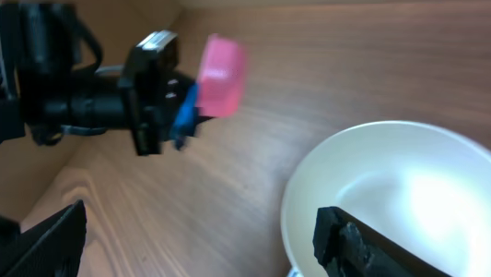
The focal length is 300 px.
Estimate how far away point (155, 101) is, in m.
0.27
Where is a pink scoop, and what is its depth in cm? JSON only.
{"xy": [221, 77], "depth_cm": 25.1}
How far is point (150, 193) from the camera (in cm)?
56.3
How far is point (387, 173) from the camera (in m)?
0.29
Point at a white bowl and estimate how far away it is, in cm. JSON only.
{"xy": [407, 174], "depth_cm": 27.9}
